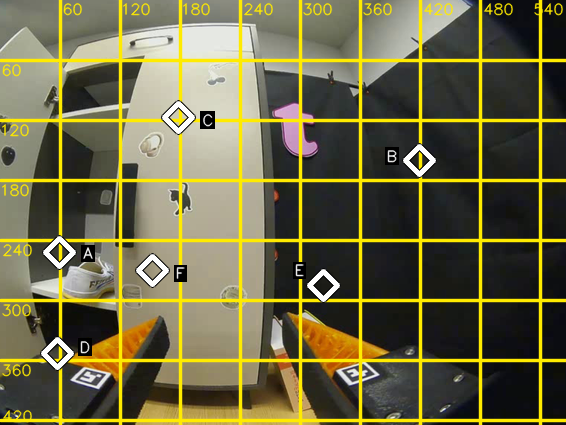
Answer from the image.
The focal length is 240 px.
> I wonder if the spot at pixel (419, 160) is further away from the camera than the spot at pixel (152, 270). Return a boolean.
True
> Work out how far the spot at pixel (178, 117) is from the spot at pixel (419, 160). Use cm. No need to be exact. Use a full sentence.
In the real scene, the spot at pixel (178, 117) and the spot at pixel (419, 160) are separated by 88 cm, point to point.
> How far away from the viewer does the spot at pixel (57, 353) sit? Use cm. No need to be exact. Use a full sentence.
Looking through the camera, the spot at pixel (57, 353) is about 25 cm away.
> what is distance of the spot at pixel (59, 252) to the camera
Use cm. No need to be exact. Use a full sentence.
The camera sees the spot at pixel (59, 252) at a depth of 41 cm.
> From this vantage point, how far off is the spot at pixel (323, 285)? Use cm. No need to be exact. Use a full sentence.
Measured from the camera, the spot at pixel (323, 285) is 91 cm away.
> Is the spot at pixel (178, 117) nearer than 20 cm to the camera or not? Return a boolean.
False
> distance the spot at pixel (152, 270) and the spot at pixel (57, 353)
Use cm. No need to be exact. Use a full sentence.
The distance separating the spot at pixel (152, 270) and the spot at pixel (57, 353) is roughly 39 cm.
